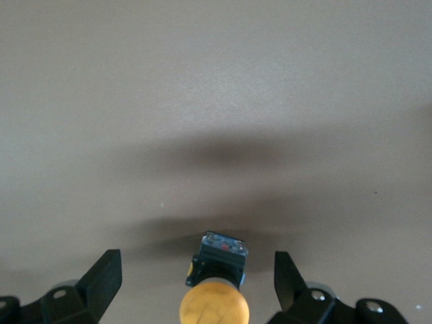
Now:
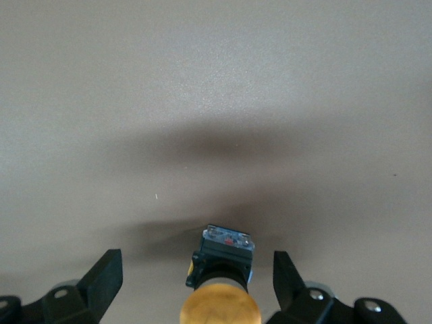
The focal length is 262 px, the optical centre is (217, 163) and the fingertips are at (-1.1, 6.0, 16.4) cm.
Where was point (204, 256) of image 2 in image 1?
[203, 259]
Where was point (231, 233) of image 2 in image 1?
[227, 239]
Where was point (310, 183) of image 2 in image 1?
[305, 191]
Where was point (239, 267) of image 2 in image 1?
[233, 270]
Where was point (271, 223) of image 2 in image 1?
[269, 226]
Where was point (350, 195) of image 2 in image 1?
[344, 202]
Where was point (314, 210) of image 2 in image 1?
[309, 216]
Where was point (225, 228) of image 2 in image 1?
[223, 235]
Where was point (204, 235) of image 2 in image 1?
[203, 241]
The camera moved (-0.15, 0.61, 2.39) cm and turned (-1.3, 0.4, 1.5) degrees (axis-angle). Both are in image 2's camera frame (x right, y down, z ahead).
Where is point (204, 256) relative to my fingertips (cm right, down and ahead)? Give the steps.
In image 1: (203, 259)
Lens distortion: small
Corrected for the turn = (203, 259) rotated by (1.3, -0.4, -1.5) degrees = (204, 253)
Parallax in y = 253 - 256 = -3 px, too small to triangulate
Depth by eye ~ 16.1 cm
Right of the camera = (x - centre x) * depth / focal length = (204 - 217) * 16.1 / 262 = -0.8 cm
Down from the camera = (y - centre y) * depth / focal length = (256 - 163) * 16.1 / 262 = 5.7 cm
From the fingertips = (right, down, depth) - fingertips = (-0.8, 5.7, 16.1) - (-1.1, 6.0, 16.4) = (0.3, -0.3, -0.3) cm
If I closed now, would that point be between the fingertips? yes
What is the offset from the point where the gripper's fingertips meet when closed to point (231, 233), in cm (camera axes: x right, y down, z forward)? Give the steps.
In image 1: (227, 239)
Lens distortion: small
Corrected for the turn = (227, 239) rotated by (1.3, -0.4, -1.5) degrees = (227, 232)
Parallax in x = 227 - 231 = -4 px, too small to triangulate
Depth by eye ~ 18.7 cm
Right of the camera = (x - centre x) * depth / focal length = (231 - 217) * 18.7 / 262 = 1.0 cm
Down from the camera = (y - centre y) * depth / focal length = (233 - 163) * 18.7 / 262 = 5.0 cm
From the fingertips = (right, down, depth) - fingertips = (1.0, 5.0, 18.7) - (-1.1, 6.0, 16.4) = (2.1, -1.0, 2.3) cm
If I closed now, would that point be between the fingertips? no
